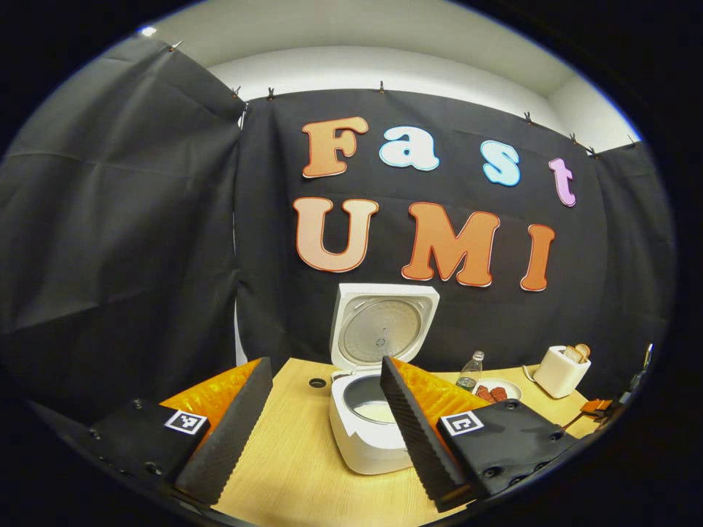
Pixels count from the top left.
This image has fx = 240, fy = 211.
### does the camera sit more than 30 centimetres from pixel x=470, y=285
Yes

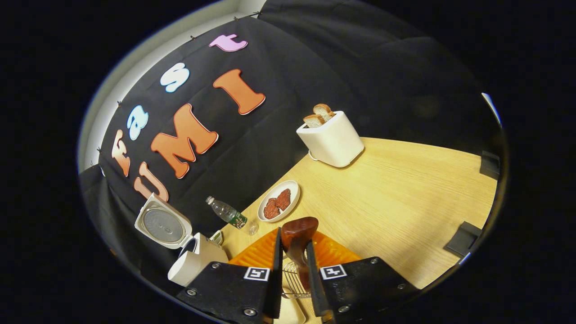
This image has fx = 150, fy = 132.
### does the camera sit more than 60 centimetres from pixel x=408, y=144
No

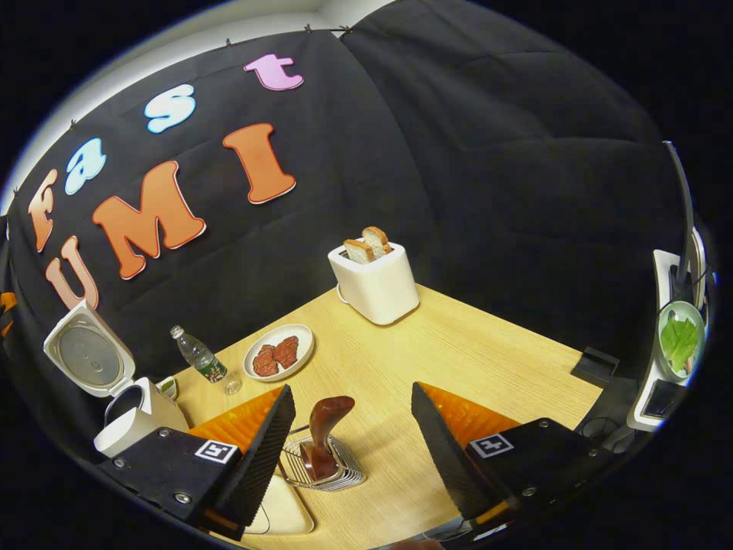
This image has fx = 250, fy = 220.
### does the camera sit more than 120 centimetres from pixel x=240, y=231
No

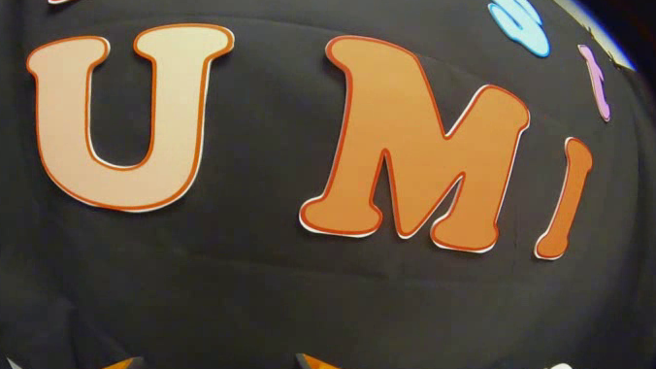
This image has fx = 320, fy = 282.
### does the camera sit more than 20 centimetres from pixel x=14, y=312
Yes

